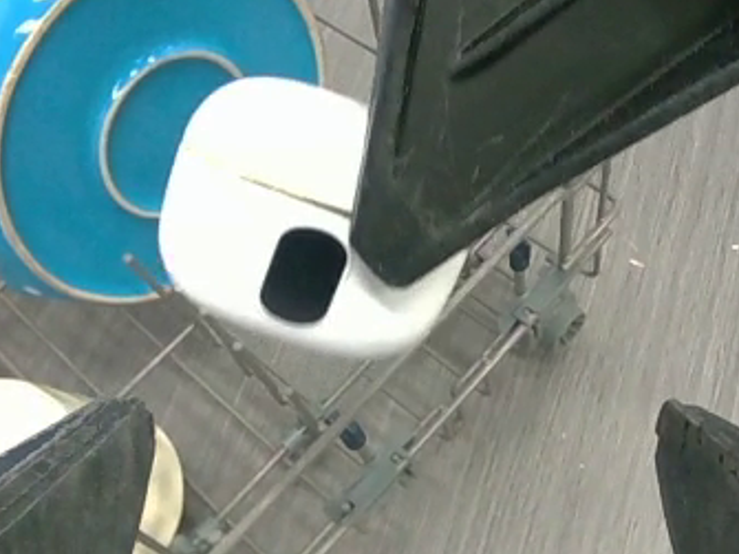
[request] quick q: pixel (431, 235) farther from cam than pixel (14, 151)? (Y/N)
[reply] N.
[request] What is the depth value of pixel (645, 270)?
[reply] 18.8 inches.
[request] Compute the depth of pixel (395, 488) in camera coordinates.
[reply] 17.2 inches.
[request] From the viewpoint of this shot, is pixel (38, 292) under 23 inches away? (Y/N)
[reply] Y.
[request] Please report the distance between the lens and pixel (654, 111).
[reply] 4.9 inches.
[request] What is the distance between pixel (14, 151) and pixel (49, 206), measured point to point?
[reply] 1.2 inches.
